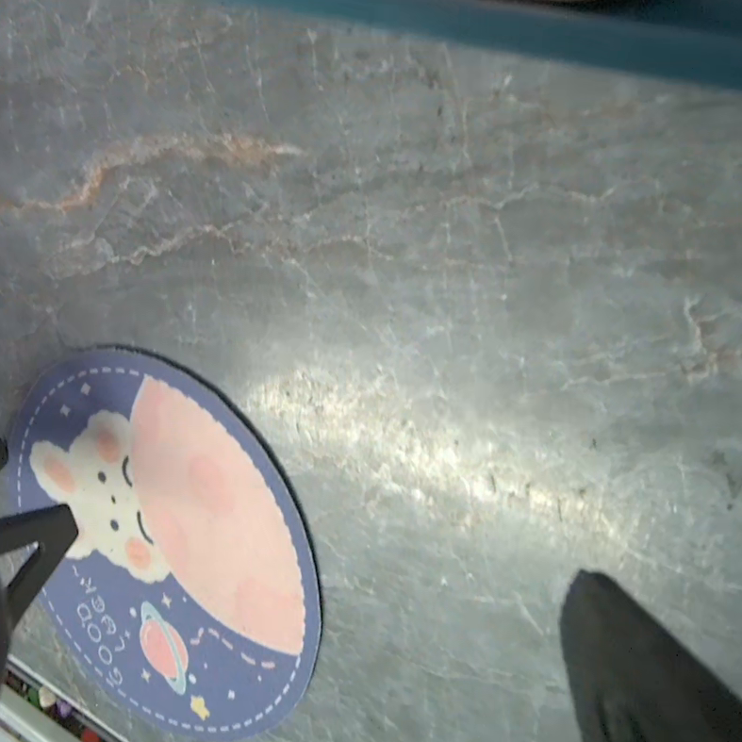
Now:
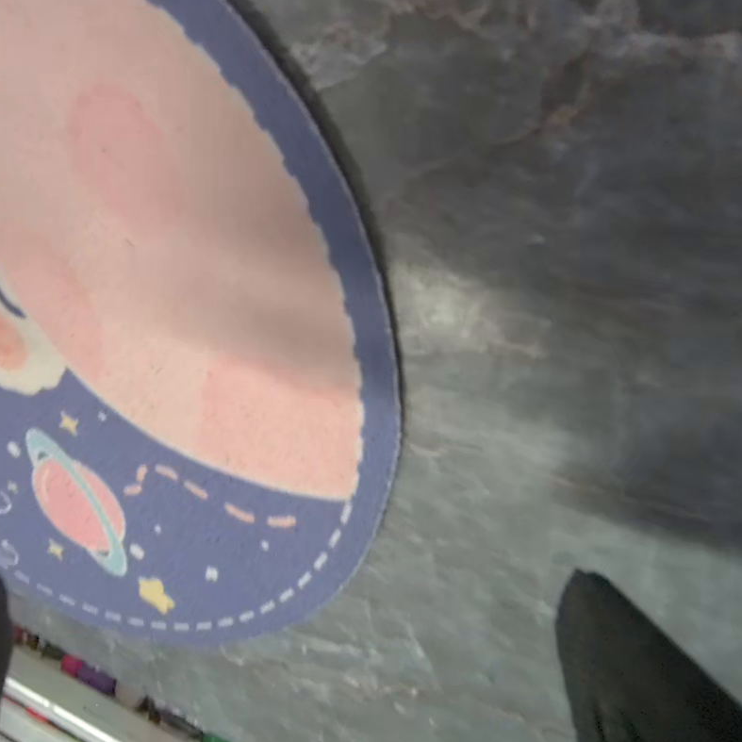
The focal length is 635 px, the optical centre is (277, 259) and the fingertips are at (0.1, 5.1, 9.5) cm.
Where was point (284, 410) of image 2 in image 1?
[270, 606]
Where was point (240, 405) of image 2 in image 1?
[250, 602]
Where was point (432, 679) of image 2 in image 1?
out of view
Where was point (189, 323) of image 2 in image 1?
[231, 559]
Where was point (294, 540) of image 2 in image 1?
[273, 676]
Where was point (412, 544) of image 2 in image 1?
[328, 682]
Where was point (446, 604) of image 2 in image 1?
[345, 718]
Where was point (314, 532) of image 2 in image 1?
[283, 672]
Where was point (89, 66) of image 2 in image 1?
[200, 449]
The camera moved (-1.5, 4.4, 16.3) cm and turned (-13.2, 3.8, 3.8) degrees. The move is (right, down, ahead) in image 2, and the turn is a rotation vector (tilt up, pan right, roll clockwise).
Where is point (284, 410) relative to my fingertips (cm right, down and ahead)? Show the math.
Match in image 1: (270, 606)
Lens distortion: small, but non-square pixels can throw off triangulation
Depth: about 12.0 cm
Right of the camera: about 0.1 cm
Down from the camera: about 2.7 cm
Offset = (right, down, depth) - fingertips = (0.1, 2.7, 12.0) - (0.1, 5.1, 9.5) = (0.0, -2.4, 2.5) cm
Would closing now pinch that exact spot? no
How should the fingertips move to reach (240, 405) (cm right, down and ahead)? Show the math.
Match in image 1: (250, 602)
Lens distortion: small, but non-square pixels can throw off triangulation
Depth: about 12.4 cm
Right of the camera: about -0.7 cm
Down from the camera: about 2.7 cm
Offset = (right, down, depth) - fingertips = (-0.7, 2.7, 12.4) - (0.1, 5.1, 9.5) = (-0.8, -2.4, 2.9) cm
Would closing now pinch that exact spot? no
